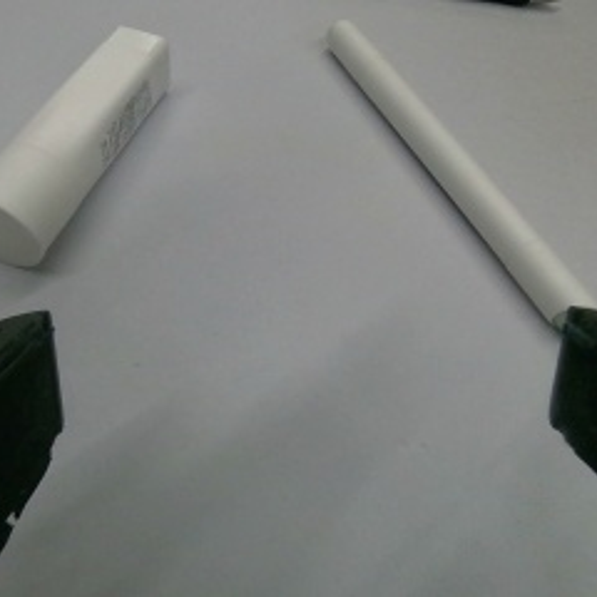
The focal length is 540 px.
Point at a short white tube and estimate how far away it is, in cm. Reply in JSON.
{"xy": [16, 205], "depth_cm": 13.2}
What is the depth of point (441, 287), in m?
0.157
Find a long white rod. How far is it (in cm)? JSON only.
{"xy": [553, 292], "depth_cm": 14.8}
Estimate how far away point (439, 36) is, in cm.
23.2
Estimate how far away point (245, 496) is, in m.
0.120
